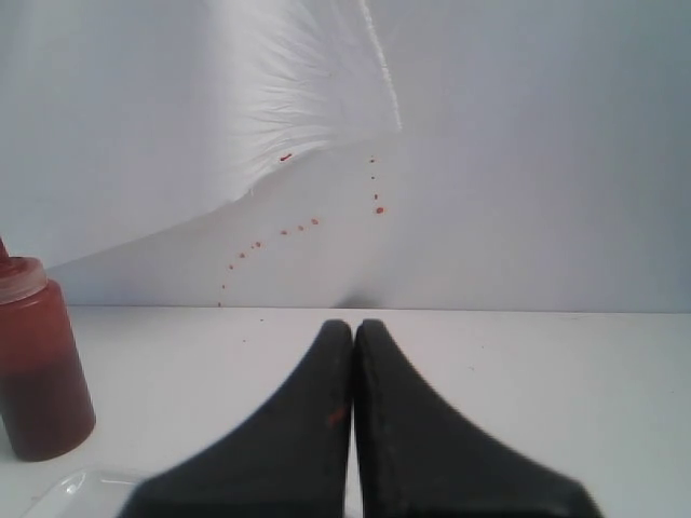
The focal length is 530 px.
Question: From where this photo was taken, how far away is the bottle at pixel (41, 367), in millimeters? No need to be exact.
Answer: Approx. 450 mm.

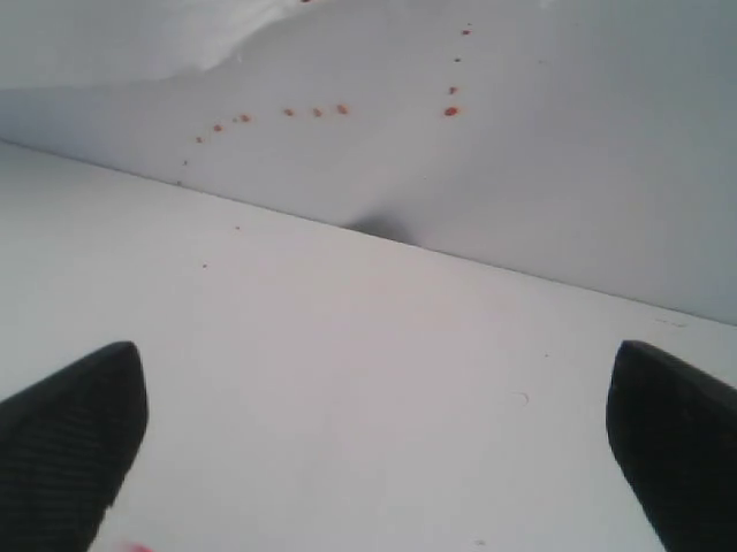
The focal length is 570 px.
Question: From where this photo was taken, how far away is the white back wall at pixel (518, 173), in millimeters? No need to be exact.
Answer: Approx. 438 mm.

